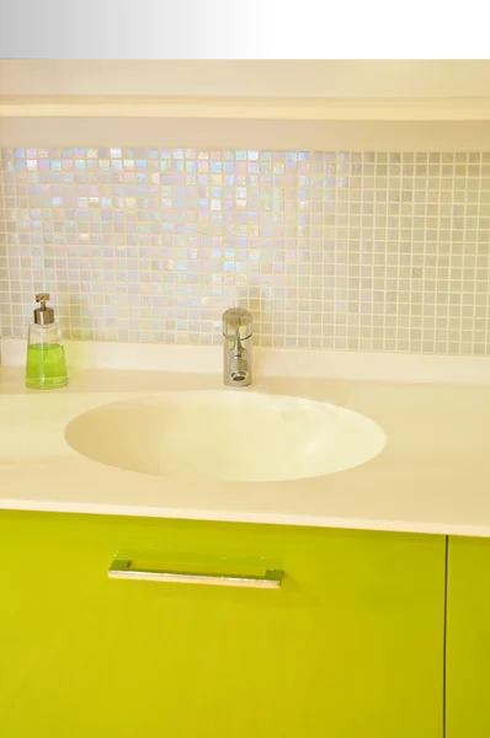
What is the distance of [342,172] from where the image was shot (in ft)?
6.30

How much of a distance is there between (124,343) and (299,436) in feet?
1.45

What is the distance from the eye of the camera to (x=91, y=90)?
165 centimetres

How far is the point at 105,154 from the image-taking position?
6.50 ft

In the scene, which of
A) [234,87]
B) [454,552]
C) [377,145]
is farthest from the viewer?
[377,145]

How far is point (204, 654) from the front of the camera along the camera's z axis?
1.46m

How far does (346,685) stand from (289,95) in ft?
2.94

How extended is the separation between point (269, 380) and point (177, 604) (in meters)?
0.63

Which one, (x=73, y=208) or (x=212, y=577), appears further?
(x=73, y=208)

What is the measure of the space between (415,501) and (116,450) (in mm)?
615

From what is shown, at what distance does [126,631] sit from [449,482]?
52 cm

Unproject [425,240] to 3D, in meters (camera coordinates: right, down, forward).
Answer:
(0.34, -0.24, 1.93)

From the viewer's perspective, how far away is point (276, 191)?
1.95 m

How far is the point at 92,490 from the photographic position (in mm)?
1459

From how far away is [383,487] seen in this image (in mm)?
1445

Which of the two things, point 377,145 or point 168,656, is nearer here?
point 168,656

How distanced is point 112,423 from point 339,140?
675mm

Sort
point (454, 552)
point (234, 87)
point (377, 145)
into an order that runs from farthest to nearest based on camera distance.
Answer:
point (377, 145)
point (234, 87)
point (454, 552)

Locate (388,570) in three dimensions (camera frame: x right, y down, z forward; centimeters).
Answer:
(20, 28, 139)

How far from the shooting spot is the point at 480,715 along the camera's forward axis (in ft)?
4.64

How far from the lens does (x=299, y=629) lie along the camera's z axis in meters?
1.43

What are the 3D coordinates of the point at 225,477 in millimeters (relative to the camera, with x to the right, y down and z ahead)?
(-34, 195, 1817)

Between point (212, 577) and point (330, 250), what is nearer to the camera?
point (212, 577)
